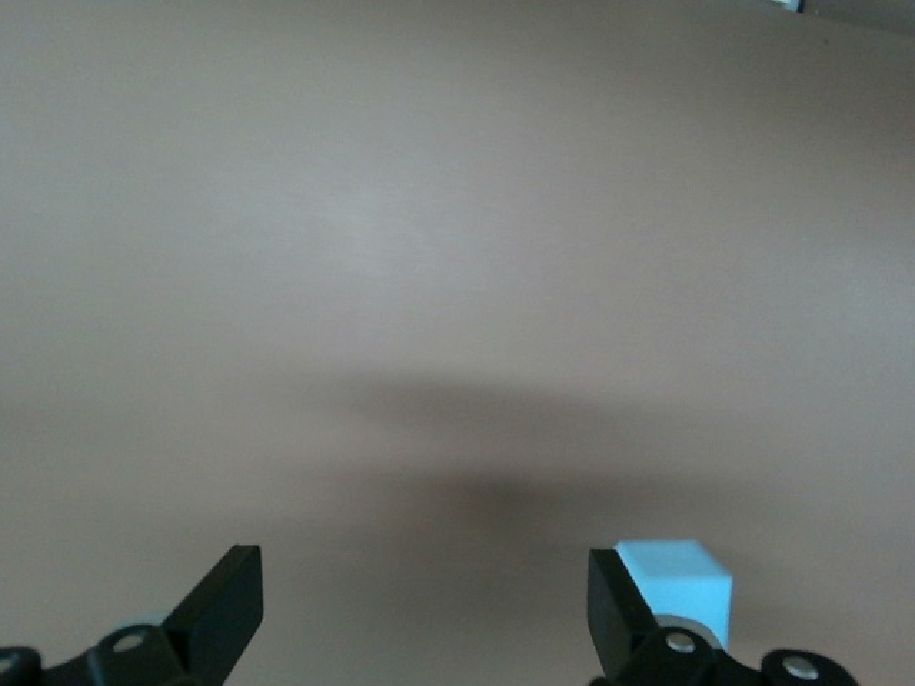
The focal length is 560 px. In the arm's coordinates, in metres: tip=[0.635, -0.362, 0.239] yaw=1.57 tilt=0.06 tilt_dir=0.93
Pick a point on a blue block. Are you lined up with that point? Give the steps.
Blue block: at (681, 579)
Where the gripper would land: (432, 394)
Error right in the image ≈ 0.158 m
Error up in the image ≈ -0.112 m
Image right, in the arm's axes = (cos(yaw), sin(yaw)) = (cos(1.57), sin(1.57)) = (0.001, 1.000)
Image up, in the arm's axes = (-sin(yaw), cos(yaw)) = (-1.000, 0.001)
Move = error right × image right + error up × image up = 0.158 × (0.001, 1.000) + (-0.112) × (-1.000, 0.001) = (0.112, 0.158) m
Target = tip + move = (0.635, -0.362) + (0.112, 0.158) = (0.747, -0.204) m
Distance to move = √(0.112² + 0.158²) = 0.194 m
Lined up (within 0.02 m)? 0.194 ≥ 0.02, so no
